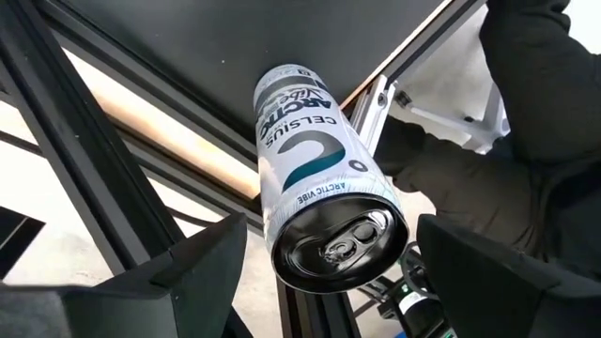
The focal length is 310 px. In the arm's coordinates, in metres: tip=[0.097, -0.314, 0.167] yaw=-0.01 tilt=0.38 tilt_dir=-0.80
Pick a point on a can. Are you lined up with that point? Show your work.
Can: at (336, 234)
Where the gripper would land: (331, 224)
Offset right in the picture ~ 0.001 m
Offset up in the picture ~ -0.004 m
Picture right, in the arm's axes = (cos(yaw), sin(yaw)) = (cos(-0.01), sin(-0.01)) = (1.000, -0.010)
Picture up, in the arm's axes = (-sin(yaw), cos(yaw)) = (0.010, 1.000)
Move = offset right * picture right + offset up * picture up = 0.001 * (1.000, -0.010) + (-0.004) * (0.010, 1.000) = (0.001, -0.004) m
New position = tip + move = (0.097, -0.314) + (0.001, -0.004) = (0.098, -0.318) m
Length of the move = sqrt(0.001**2 + (-0.004)**2) = 0.004 m
Lined up (within 0.02 m)? 0.004 < 0.02, so yes
